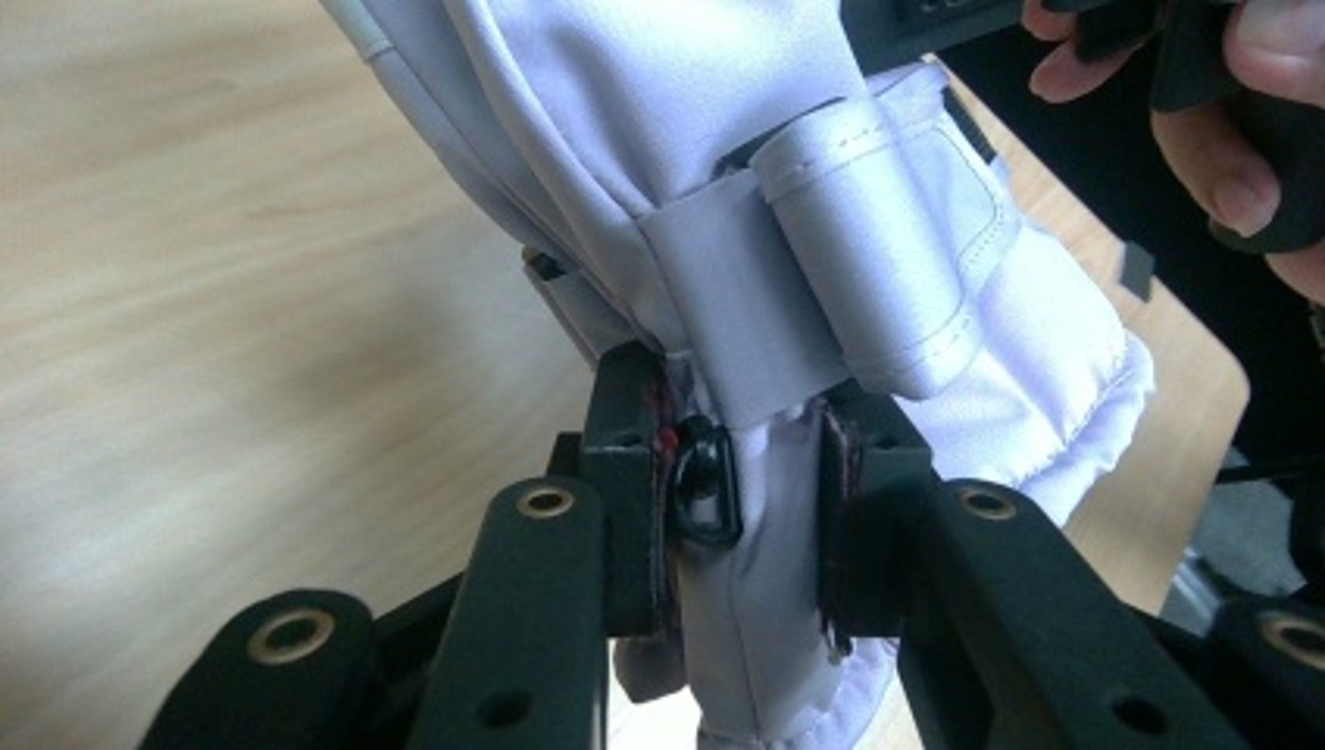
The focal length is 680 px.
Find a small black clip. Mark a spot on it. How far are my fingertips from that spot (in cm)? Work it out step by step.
Where the fingertips would meet: at (720, 420), depth: about 11.4 cm
Small black clip: at (701, 479), depth: about 8.7 cm
Forward = object depth - fingertip depth = 8.7 - 11.4 = -2.7 cm
Right of the fingertips: about -0.5 cm
Down from the fingertips: about 0.6 cm
Total distance = sqrt(forward^2 + right^2 + down^2) = sqrt((-2.7)^2 + (-0.5)^2 + 0.6^2) = 2.8 cm
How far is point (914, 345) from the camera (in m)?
0.075
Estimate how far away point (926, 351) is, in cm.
7.5
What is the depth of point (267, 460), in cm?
20.3
